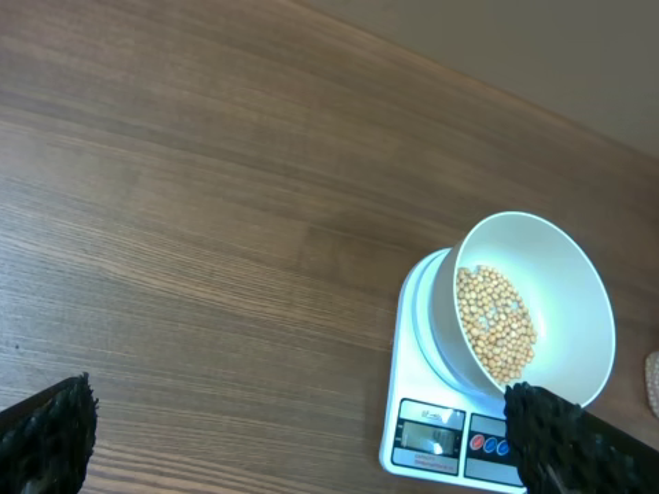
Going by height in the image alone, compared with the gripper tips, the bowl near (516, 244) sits higher.
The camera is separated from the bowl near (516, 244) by 42 cm.
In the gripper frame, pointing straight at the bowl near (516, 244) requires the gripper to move down.
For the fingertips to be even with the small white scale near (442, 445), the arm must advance 20 cm.
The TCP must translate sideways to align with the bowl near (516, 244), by 19 cm to the right.
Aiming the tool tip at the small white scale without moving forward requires 11 cm to the right and 25 cm down.
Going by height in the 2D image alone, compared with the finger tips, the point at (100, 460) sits lower.
